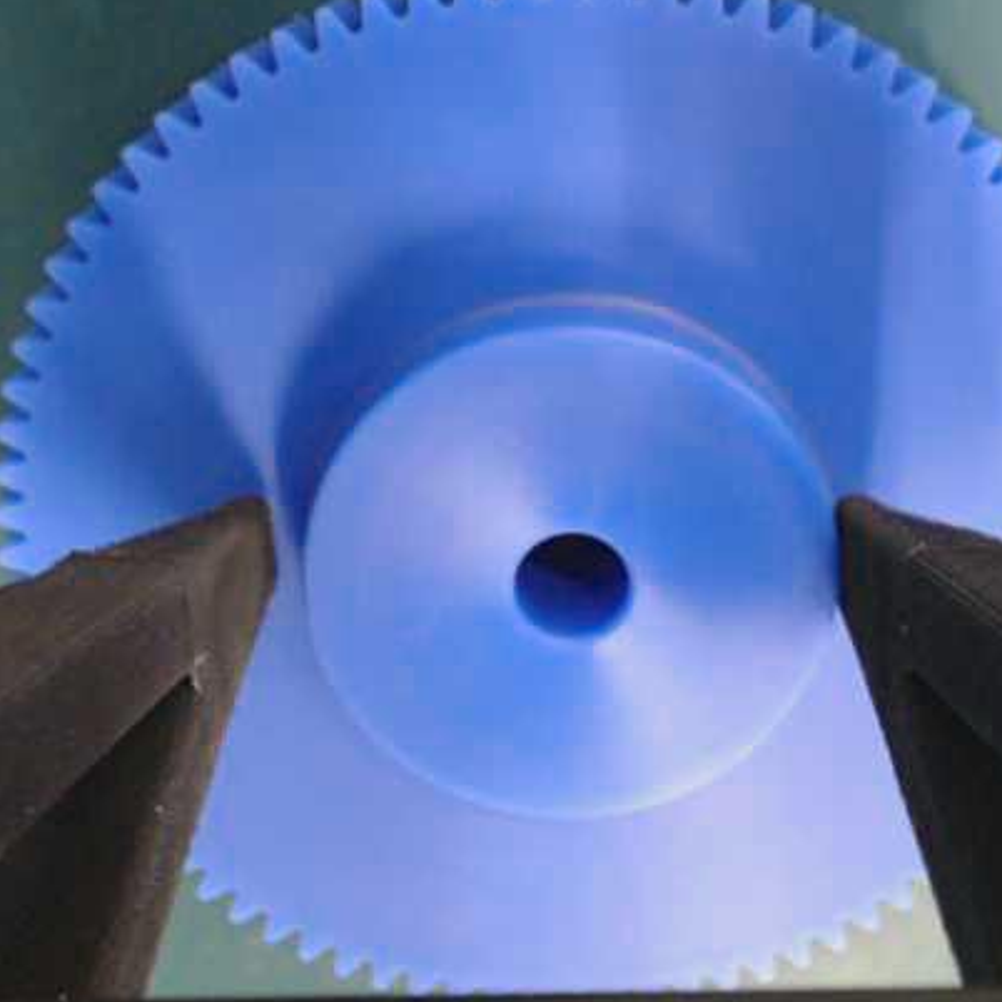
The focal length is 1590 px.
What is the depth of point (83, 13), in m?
0.171
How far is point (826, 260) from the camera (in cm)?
16.4
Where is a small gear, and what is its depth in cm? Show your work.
Pixel: (564, 482)
Edges: (267, 913), (829, 22)
Span in pixels = √((829 - 267)² + (913 - 22)²) = 1053 px
Real span ≈ 11.8 cm
Distance = focal length · real span / span in pixels = 1590 · 11.8 / 1053 = 17.8 cm
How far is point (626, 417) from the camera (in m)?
0.160
